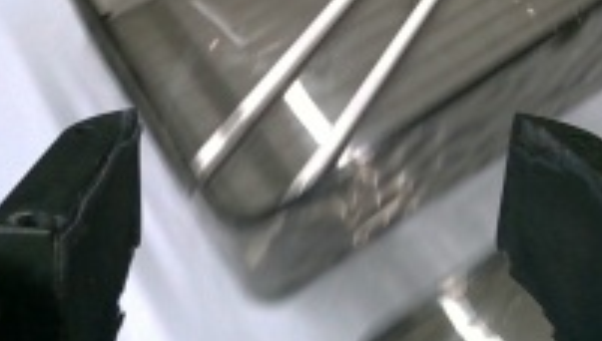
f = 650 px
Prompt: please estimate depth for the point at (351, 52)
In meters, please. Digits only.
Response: 0.270

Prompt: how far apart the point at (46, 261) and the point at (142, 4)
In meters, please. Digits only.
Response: 0.245

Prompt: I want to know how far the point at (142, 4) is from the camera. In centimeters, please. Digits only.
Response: 28.9

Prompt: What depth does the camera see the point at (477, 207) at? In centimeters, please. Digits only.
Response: 23.7

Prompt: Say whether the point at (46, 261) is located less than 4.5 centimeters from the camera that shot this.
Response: Nope

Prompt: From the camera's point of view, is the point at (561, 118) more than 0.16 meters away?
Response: Yep

